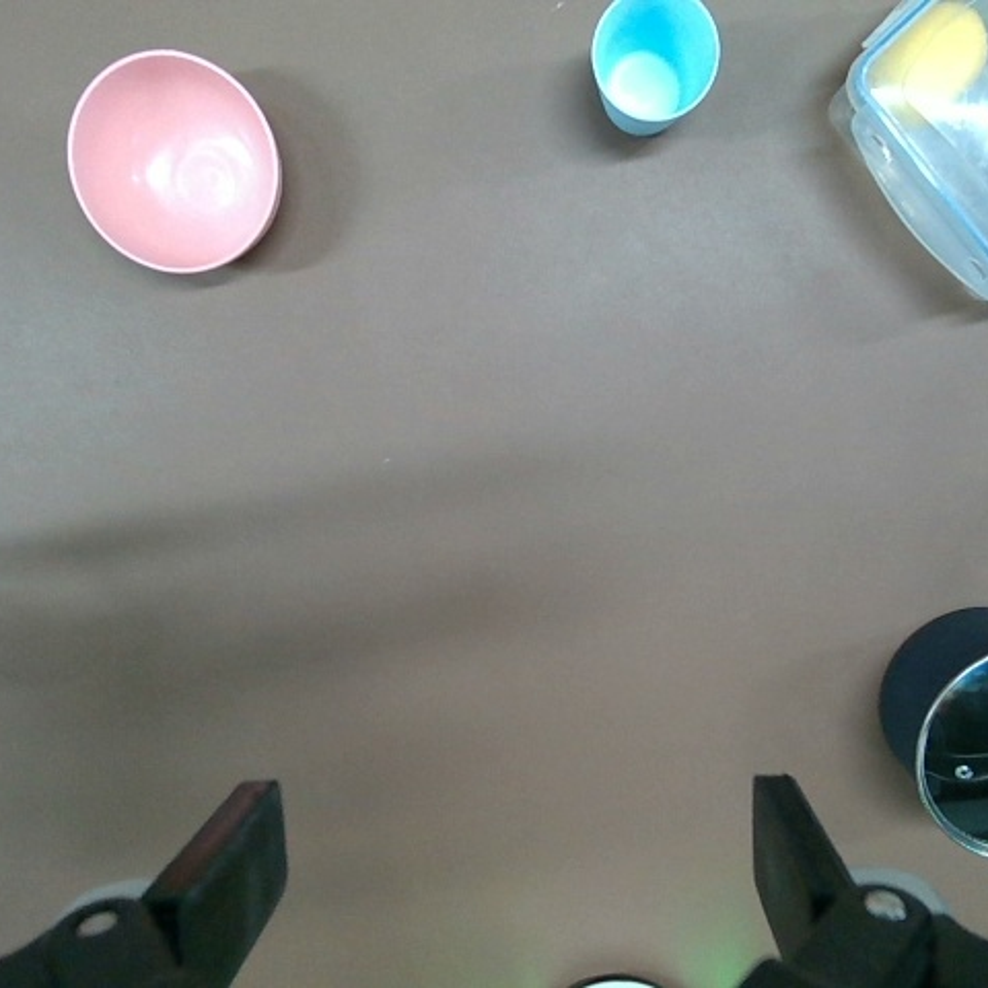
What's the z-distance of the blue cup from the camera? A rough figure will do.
approximately 540mm
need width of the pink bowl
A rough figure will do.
approximately 131mm
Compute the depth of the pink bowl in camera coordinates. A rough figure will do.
approximately 544mm
